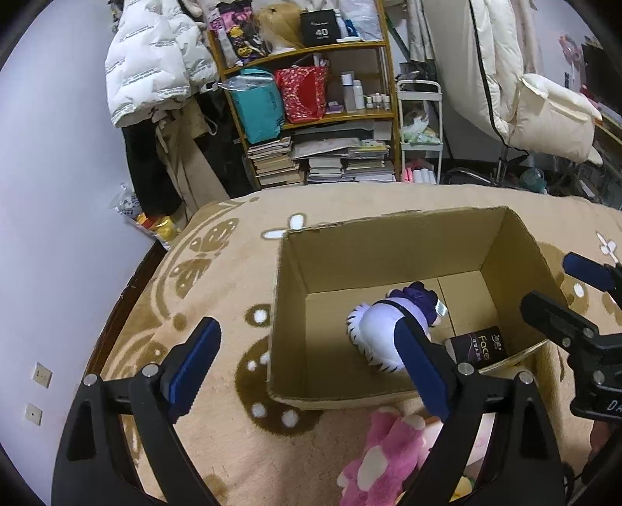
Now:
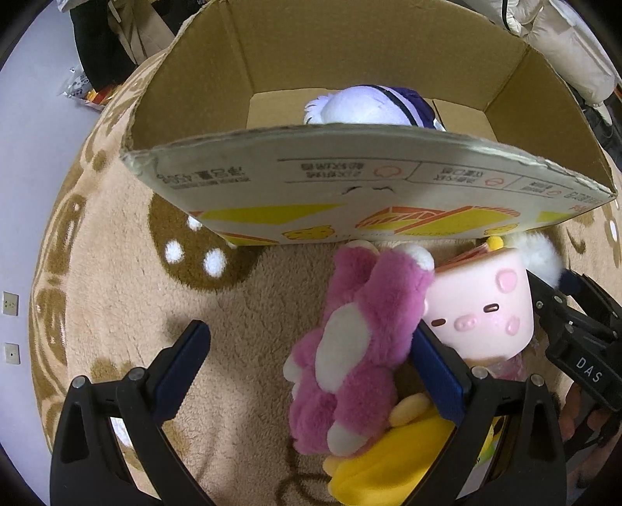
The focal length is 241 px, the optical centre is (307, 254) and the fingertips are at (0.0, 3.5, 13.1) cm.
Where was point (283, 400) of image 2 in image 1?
[334, 499]
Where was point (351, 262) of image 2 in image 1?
[378, 422]
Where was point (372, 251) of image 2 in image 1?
[394, 413]
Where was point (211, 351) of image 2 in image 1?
[284, 472]
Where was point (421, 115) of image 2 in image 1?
[426, 311]
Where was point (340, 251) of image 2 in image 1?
[374, 413]
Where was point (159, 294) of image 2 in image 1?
[246, 436]
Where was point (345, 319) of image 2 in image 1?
[374, 454]
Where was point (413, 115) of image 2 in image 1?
[419, 321]
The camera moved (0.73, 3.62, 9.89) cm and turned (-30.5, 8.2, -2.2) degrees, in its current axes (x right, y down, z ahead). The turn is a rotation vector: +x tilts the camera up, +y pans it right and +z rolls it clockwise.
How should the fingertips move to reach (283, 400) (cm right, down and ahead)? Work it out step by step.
In image 1: (334, 499)
Lens distortion: too large to triangulate
Estimated depth ≈ 13.3 cm
Right of the camera ≈ -1.6 cm
Down from the camera ≈ 9.4 cm
From the fingertips = (right, down, depth) − fingertips = (-1.6, 9.4, 13.3) − (0.0, 3.5, 13.1) = (-1.6, 5.9, 0.2) cm
Between the fingers? no
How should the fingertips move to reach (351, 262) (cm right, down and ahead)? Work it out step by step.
In image 1: (378, 422)
Lens distortion: too large to triangulate
Estimated depth ≈ 11.9 cm
Right of the camera = (x − centre x) × depth / focal length = (351 − 307) × 11.9 / 241 = 2.2 cm
Down from the camera = (y − centre y) × depth / focal length = (262 − 254) × 11.9 / 241 = 0.4 cm
From the fingertips = (right, down, depth) − fingertips = (2.2, 0.4, 11.9) − (0.0, 3.5, 13.1) = (2.2, -3.1, -1.2) cm
Between the fingers? no
